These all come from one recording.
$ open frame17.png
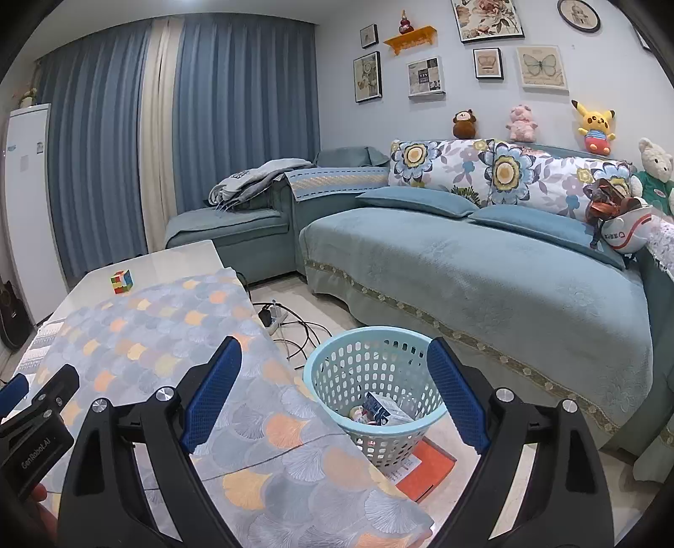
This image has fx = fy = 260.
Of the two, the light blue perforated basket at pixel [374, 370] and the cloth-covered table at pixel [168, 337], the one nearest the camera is the cloth-covered table.
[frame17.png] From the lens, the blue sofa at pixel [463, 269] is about 65.4 cm away.
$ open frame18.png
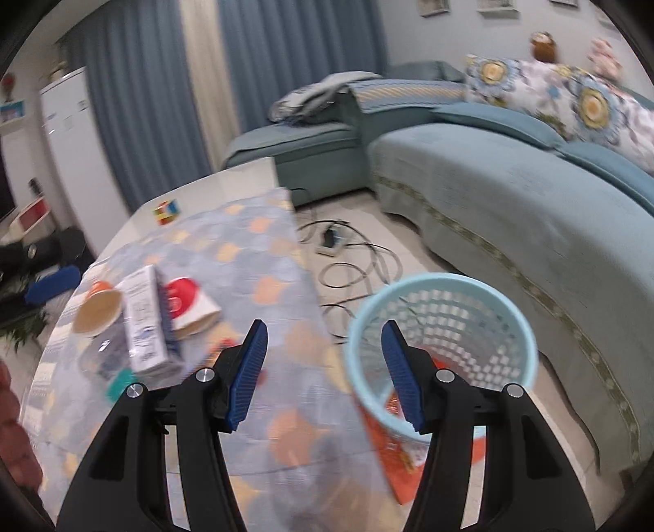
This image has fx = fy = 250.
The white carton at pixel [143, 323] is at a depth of 23.3 cm.
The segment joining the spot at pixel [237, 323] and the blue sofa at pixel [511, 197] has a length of 62.2 cm.
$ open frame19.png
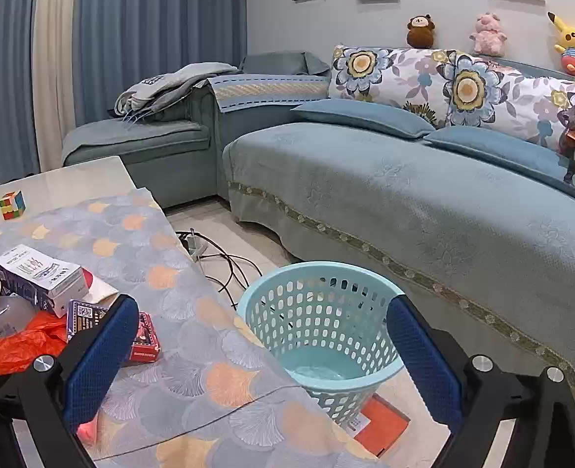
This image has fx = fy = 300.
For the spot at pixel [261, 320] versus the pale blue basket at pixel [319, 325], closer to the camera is the spot at pixel [261, 320].
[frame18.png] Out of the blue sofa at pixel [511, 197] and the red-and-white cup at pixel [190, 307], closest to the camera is the red-and-white cup.
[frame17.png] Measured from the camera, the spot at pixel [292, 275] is 166.5 cm away.
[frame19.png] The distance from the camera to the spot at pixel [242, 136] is 121.6 cm.
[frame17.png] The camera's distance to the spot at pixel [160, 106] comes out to 151.8 cm.
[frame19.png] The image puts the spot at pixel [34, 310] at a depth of 26.1 cm.
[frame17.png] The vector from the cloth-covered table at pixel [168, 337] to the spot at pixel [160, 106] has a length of 229.6 cm.
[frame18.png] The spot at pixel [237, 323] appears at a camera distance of 29.0 cm.
